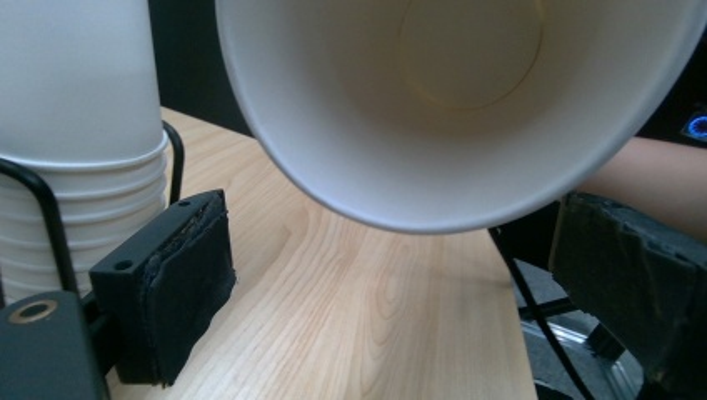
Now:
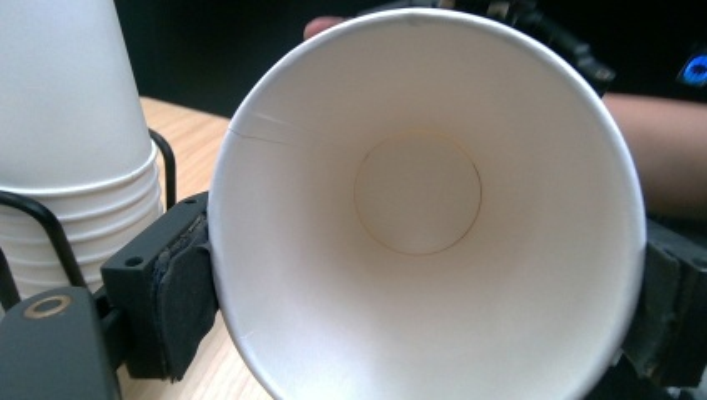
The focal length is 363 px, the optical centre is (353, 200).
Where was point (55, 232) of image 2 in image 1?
[51, 211]
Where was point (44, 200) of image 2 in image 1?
[43, 174]
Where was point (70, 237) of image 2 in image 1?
[65, 218]
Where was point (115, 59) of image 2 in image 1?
[137, 37]
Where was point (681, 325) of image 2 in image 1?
on the gripper
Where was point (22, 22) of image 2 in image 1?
out of view
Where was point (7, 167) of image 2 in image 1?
[9, 135]
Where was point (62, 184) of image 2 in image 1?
[65, 159]
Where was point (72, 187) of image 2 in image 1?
[75, 163]
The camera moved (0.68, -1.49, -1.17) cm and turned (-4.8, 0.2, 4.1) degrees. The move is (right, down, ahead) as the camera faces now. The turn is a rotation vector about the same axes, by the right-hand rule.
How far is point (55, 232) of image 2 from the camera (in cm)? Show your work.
In image 1: (51, 211)
Lens distortion: small
Corrected for the turn = (51, 211) rotated by (4.8, -0.2, -4.1) degrees = (50, 202)
Parallax in y = 202 - 232 = -30 px
Pixels from centre = 202 - 200 = 2 px
Depth = (focal length * move down - pixels from centre * move ahead) / parallax = (363 * (-1.49) - 2 * (-1.17)) / (-30) = (-540.87 - (-2.34)) / (-30) = -538.53 / (-30) = 18.0 cm
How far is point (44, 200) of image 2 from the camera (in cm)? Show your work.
In image 1: (43, 174)
Lens distortion: small
Corrected for the turn = (43, 174) rotated by (4.8, -0.2, -4.1) degrees = (36, 166)
Parallax in y = 166 - 200 = -34 px
Pixels from centre = 166 - 200 = -34 px
Depth = (focal length * move down - pixels from centre * move ahead) / parallax = (363 * (-1.49) - (-34) * (-1.17)) / (-34) = (-540.87 - 39.78) / (-34) = -580.65 / (-34) = 17.1 cm
